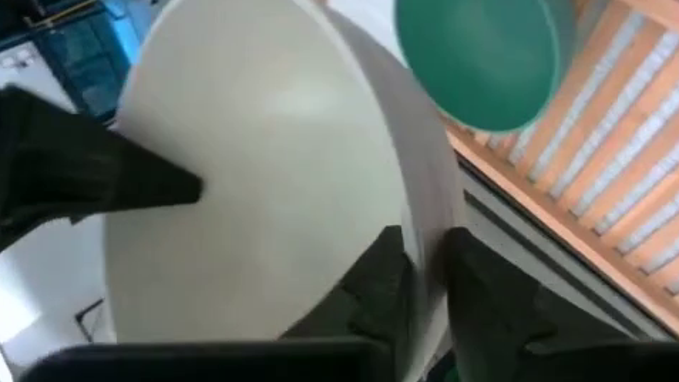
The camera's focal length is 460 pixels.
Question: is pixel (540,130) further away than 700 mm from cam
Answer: No

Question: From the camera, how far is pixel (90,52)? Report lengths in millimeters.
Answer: ~3993 mm

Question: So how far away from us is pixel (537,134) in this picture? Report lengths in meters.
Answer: ~0.425 m

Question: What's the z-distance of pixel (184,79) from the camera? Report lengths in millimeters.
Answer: ~183 mm

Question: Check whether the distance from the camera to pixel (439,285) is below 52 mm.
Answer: No

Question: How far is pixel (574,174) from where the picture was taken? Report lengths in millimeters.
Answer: ~414 mm

